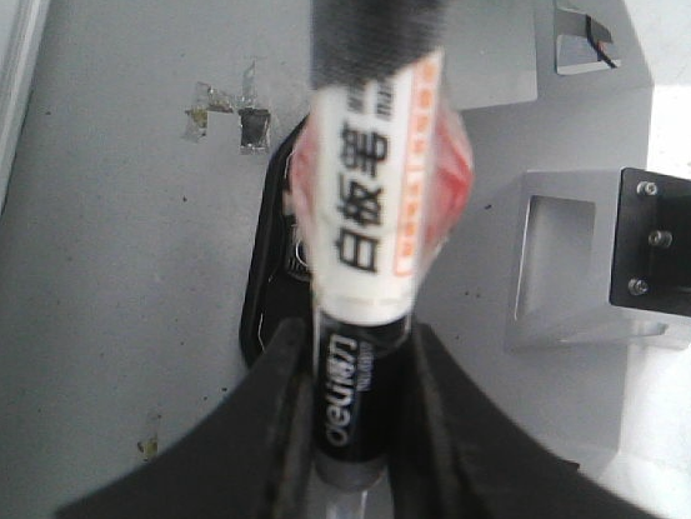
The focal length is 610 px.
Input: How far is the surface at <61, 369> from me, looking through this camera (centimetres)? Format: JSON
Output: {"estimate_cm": 94.9}
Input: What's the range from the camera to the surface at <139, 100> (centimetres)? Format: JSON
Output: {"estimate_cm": 98.8}
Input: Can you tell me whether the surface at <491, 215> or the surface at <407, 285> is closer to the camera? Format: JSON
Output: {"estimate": "surface at <407, 285>"}
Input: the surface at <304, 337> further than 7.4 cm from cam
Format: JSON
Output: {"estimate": true}
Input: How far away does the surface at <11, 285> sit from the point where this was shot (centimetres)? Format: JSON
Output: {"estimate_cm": 93.4}
